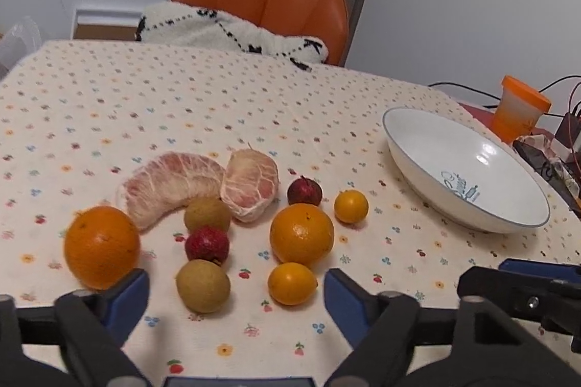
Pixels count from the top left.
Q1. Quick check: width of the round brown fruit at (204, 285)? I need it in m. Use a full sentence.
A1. A gripper closing on the round brown fruit at (204, 285) needs an opening of about 0.028 m.

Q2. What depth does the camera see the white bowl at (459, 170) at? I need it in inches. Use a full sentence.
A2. The estimated depth of the white bowl at (459, 170) from the camera is 15.0 in.

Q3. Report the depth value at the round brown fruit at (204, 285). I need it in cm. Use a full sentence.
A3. Relative to the camera, the round brown fruit at (204, 285) sits at a depth of 18.1 cm.

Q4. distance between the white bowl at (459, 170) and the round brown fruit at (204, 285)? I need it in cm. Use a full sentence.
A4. In the real scene, the white bowl at (459, 170) and the round brown fruit at (204, 285) are separated by 34.2 cm, point to point.

